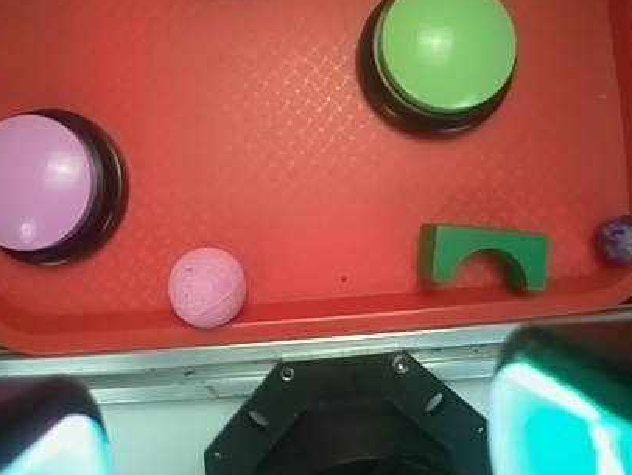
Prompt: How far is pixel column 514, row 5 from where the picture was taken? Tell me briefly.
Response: Approximately 11.6 in.

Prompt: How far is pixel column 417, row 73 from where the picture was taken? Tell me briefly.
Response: Approximately 9.9 in.

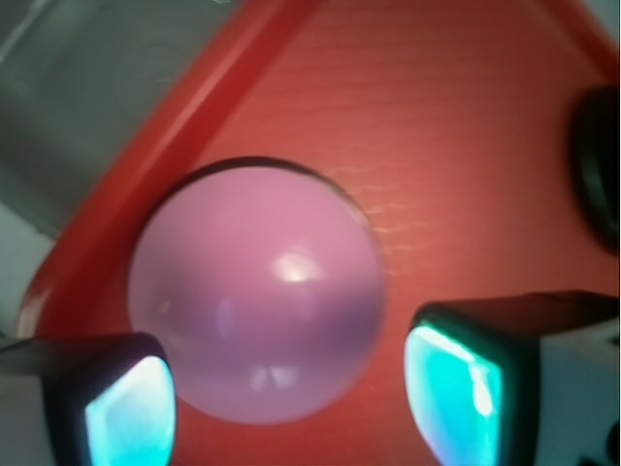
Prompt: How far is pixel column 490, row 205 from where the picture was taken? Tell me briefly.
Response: Approximately 5.1 in.

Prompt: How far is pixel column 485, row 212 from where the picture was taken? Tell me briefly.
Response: Approximately 5.1 in.

